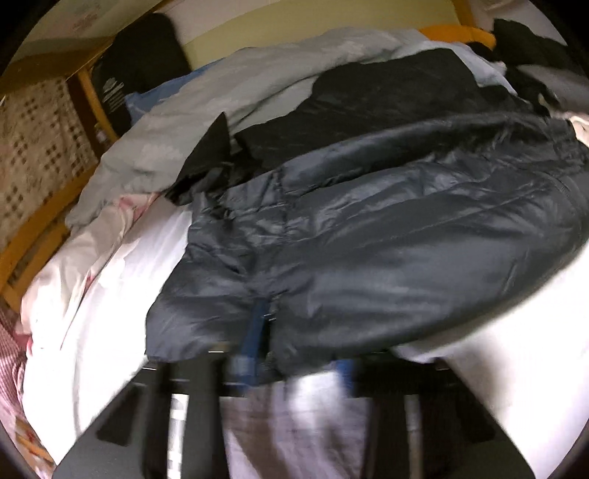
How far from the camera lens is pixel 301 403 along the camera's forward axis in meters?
0.087

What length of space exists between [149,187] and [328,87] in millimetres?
540

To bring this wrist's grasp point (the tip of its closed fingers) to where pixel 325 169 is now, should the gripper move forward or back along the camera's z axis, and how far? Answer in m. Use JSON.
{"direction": "forward", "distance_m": 0.031}

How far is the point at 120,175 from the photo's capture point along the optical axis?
1.755ft

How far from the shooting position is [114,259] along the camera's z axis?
0.329 meters

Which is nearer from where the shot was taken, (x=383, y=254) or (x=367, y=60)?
(x=383, y=254)

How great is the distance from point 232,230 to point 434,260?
0.136 m

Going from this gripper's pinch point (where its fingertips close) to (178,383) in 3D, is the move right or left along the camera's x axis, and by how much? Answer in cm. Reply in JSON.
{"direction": "left", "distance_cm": 4.1}

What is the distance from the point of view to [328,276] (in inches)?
4.29

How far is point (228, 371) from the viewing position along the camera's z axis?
0.226ft

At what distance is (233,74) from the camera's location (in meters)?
0.498

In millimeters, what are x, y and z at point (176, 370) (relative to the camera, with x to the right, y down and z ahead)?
(-43, 47, 67)

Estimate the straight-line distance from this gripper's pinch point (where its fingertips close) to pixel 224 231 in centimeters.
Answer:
7.7

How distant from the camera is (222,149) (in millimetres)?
348

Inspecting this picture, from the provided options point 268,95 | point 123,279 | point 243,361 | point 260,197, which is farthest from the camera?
point 268,95

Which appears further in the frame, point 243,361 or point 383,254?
point 383,254

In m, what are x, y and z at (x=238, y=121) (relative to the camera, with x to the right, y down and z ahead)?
(-0.136, -0.314, 0.498)

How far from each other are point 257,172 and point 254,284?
0.212 meters

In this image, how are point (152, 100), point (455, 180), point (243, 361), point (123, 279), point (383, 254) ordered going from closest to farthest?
point (243, 361) → point (383, 254) → point (455, 180) → point (123, 279) → point (152, 100)

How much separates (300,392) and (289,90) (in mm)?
610

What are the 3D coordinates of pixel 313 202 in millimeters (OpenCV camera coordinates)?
(14, -30, 156)

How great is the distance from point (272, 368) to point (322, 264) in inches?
2.28

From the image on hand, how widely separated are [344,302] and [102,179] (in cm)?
81.9

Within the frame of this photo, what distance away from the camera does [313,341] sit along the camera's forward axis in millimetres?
93

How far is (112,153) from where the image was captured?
522 millimetres

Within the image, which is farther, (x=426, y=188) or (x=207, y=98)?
(x=207, y=98)

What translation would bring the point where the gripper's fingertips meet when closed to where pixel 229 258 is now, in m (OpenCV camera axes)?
(-0.042, -0.027, 0.017)
